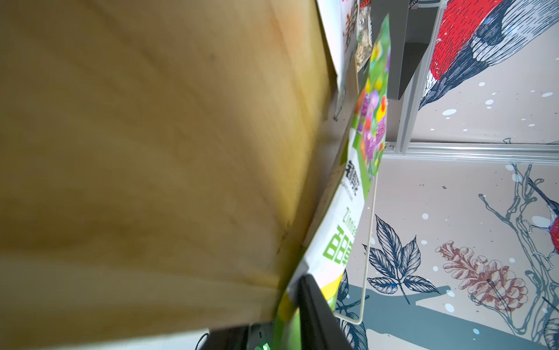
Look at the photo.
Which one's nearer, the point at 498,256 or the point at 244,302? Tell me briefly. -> Should be the point at 244,302.
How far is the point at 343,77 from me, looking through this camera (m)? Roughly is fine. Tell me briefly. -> Depth: 0.12 m.
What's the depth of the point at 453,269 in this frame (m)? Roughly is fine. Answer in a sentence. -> I'd say 0.51 m.
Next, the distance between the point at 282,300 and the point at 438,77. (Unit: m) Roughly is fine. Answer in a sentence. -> The distance is about 0.57 m.
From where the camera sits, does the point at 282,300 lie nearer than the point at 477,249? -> yes
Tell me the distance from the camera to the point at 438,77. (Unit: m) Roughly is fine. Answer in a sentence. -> That's 0.44 m.
